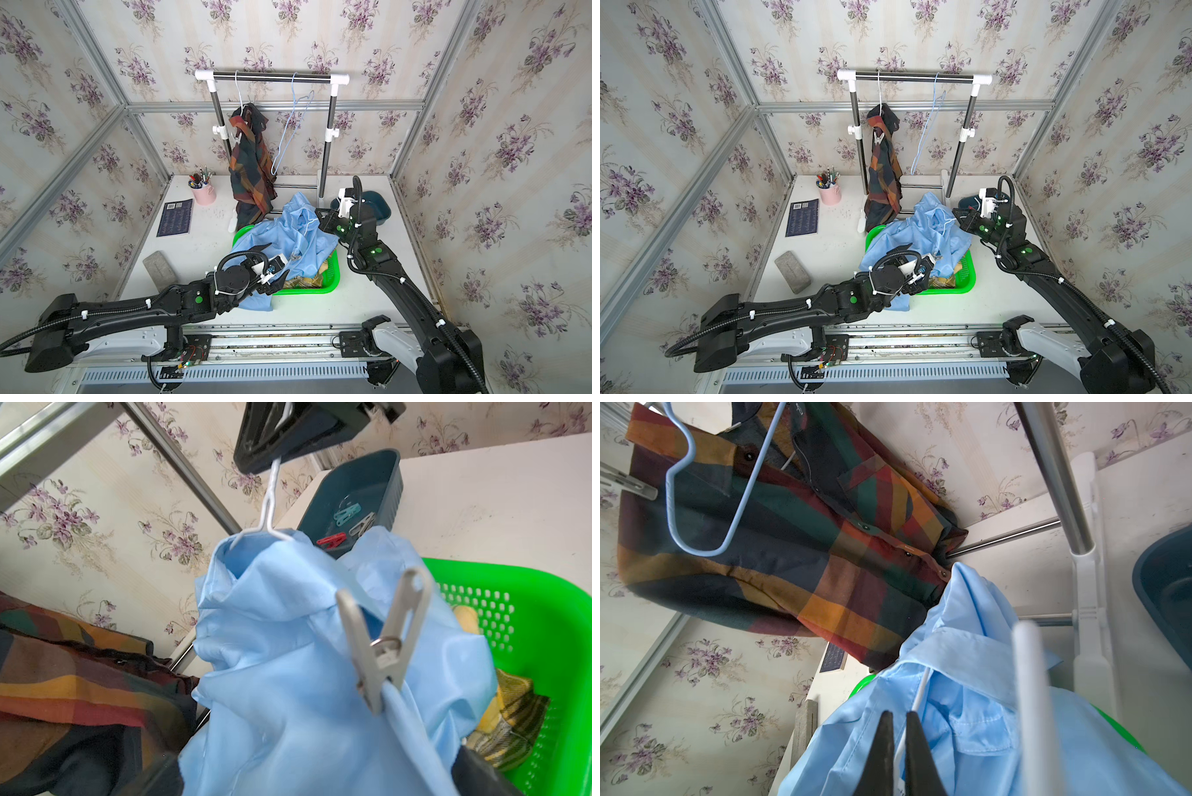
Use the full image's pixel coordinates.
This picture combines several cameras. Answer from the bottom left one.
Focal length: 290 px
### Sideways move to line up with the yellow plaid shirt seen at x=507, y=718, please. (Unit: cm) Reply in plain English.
Taken left-right from the claw, the yellow plaid shirt seen at x=507, y=718 is located 15.6 centimetres right.

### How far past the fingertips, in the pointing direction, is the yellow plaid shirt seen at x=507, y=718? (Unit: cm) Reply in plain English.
The yellow plaid shirt seen at x=507, y=718 lies ahead of the gripper tips, along the gripper axis, by 11.3 centimetres.

